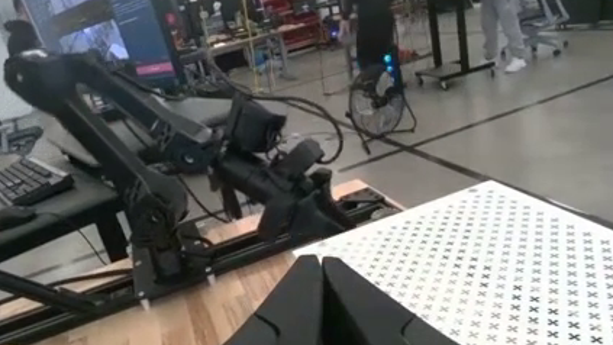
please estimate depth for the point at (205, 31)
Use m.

~5.029 meters

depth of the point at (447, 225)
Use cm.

~44.6 centimeters

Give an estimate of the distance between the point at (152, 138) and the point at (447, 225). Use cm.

~41.8 centimeters

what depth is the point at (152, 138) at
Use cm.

~65.8 centimeters

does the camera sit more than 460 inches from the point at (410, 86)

no

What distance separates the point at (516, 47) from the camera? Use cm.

~466.1 centimeters

